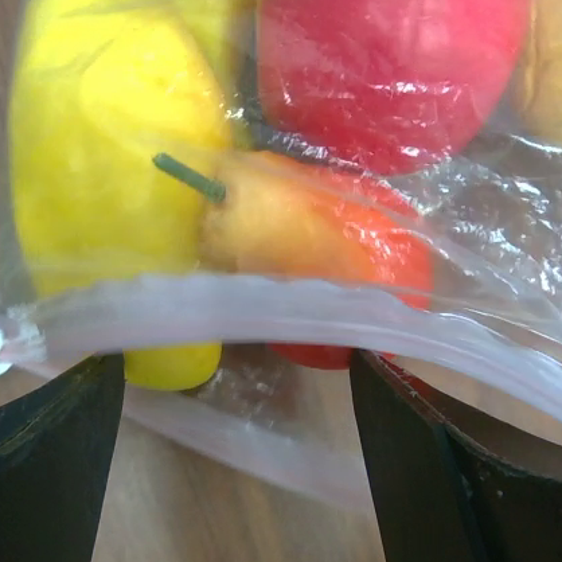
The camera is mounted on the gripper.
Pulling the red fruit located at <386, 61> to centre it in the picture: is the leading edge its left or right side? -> left
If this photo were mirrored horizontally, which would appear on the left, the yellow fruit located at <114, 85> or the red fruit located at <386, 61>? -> the red fruit
